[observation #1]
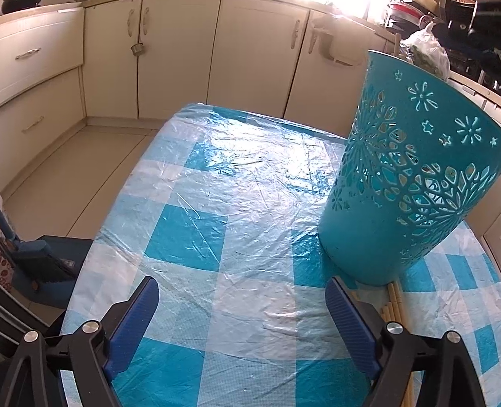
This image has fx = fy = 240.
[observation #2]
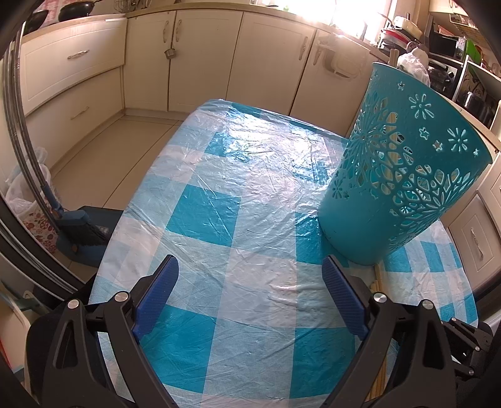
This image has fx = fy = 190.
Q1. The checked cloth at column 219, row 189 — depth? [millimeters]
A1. approximately 188 millimeters

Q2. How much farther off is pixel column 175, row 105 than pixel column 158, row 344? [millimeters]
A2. approximately 935 millimeters

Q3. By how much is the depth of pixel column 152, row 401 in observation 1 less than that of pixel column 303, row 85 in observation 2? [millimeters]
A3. 763 millimeters

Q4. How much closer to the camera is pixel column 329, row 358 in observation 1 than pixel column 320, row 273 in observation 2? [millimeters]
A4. 28 millimeters

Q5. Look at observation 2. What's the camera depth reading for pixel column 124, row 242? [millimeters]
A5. approximately 127 millimeters

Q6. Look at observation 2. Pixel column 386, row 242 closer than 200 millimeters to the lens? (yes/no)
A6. yes

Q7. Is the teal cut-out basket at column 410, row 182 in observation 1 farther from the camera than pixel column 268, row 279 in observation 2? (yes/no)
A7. no

